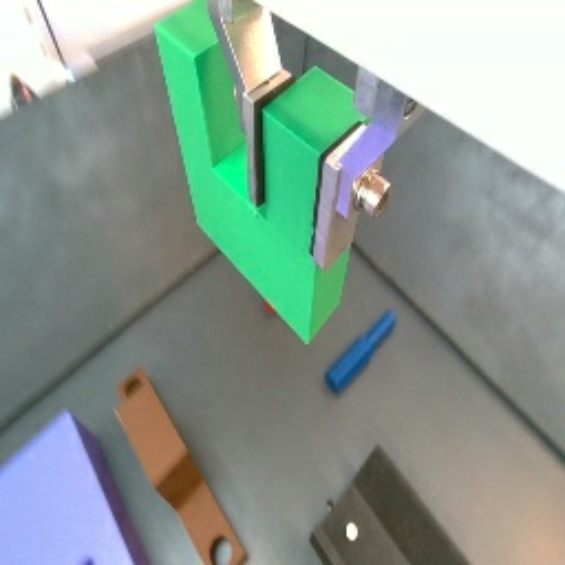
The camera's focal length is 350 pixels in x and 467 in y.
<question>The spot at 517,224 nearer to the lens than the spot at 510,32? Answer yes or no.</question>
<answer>no</answer>
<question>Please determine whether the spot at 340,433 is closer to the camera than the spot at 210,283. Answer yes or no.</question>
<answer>yes</answer>
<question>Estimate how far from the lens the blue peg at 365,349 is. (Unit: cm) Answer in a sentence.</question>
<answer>The camera sees the blue peg at 365,349 at a depth of 38.2 centimeters.</answer>
